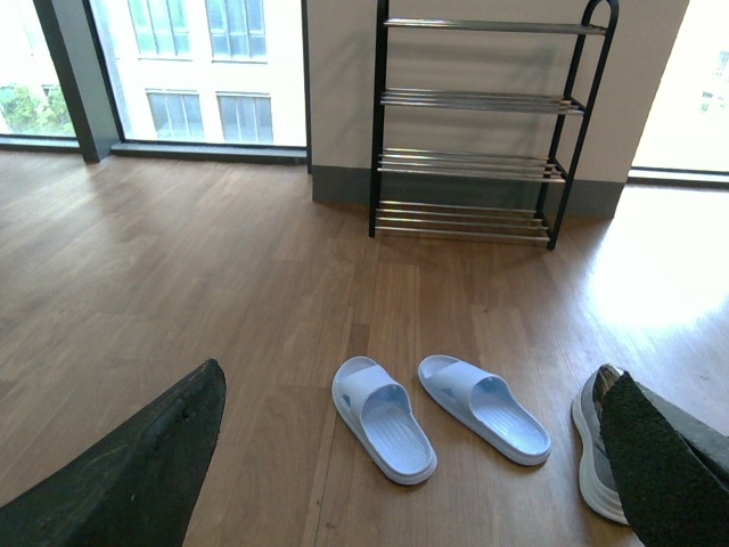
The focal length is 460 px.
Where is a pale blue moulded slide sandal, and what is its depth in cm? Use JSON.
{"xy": [370, 401], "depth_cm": 70.4}
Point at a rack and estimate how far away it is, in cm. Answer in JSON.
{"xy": [391, 217], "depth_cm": 133.8}
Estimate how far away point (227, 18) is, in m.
1.68
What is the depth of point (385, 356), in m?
0.84
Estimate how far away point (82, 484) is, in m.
0.06
